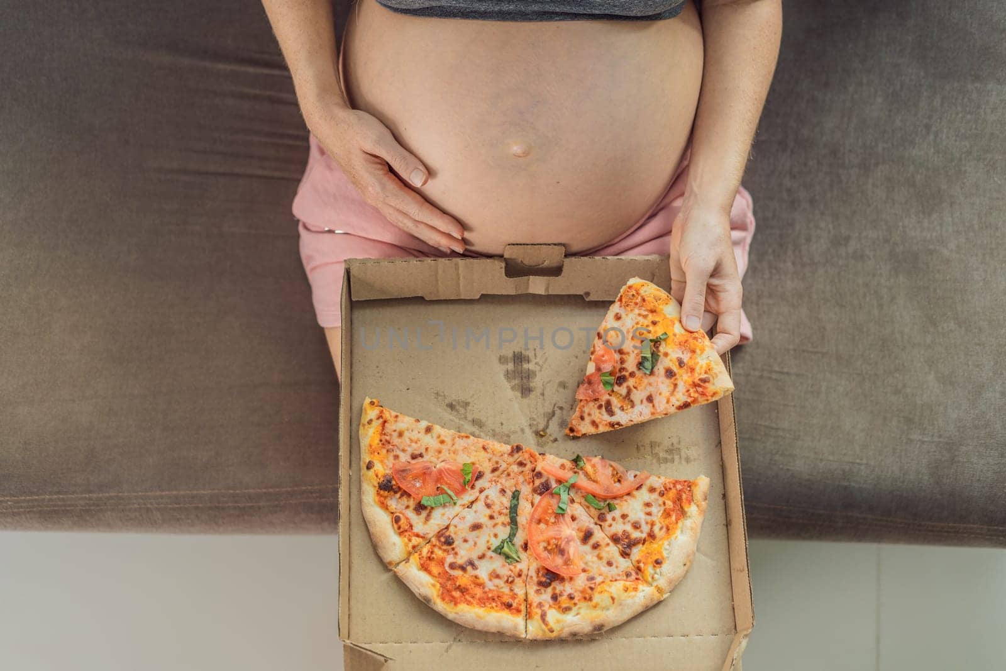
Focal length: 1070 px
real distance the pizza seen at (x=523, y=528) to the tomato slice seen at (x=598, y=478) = 7.6 centimeters.
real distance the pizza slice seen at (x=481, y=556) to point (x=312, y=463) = 20.5 centimeters.
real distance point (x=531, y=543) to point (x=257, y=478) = 27.9 centimeters.
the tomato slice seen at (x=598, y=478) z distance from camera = 89.7 centimeters.
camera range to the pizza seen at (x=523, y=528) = 89.0 centimeters.
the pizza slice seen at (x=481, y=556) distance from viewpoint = 88.2 centimeters.
